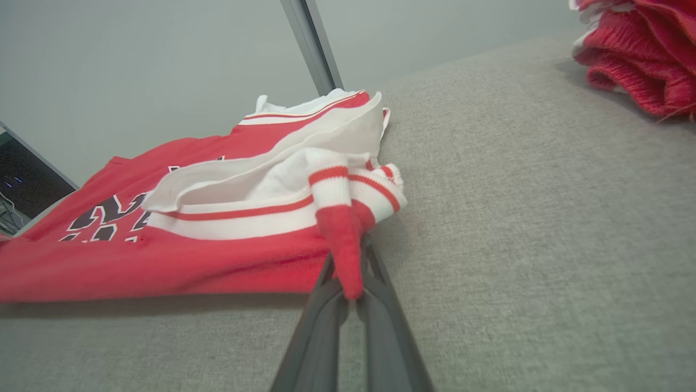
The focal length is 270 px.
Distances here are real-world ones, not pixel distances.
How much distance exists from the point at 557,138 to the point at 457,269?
0.107 metres

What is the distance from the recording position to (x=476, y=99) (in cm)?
20.9

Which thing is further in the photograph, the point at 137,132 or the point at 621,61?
the point at 137,132

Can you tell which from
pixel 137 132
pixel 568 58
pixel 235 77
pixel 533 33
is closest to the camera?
pixel 568 58

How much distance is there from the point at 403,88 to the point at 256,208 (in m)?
0.228

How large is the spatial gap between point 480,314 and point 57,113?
45.20 inches

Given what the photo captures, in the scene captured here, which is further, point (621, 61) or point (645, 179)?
point (621, 61)

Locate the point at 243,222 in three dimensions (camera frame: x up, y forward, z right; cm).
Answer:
(-0.2, 12.8, -4.9)

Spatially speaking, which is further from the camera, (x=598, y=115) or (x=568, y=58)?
(x=568, y=58)

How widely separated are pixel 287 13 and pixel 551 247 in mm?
652

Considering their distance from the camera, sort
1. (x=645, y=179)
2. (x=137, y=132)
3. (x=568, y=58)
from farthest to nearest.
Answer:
(x=137, y=132) → (x=568, y=58) → (x=645, y=179)

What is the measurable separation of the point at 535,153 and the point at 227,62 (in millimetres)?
694

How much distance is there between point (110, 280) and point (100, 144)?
0.952 m

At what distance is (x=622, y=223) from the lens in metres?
0.108

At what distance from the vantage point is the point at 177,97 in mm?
689

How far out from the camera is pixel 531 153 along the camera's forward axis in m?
0.151

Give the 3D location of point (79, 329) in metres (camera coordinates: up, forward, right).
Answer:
(-0.075, 0.174, -0.181)

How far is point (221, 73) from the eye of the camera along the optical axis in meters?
0.640

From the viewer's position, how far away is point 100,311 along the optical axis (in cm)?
17.7

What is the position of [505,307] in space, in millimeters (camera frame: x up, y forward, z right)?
(-34, 102, 61)

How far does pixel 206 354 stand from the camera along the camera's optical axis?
0.131m

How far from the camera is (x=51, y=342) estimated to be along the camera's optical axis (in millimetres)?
176

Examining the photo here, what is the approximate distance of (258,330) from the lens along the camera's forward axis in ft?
0.427
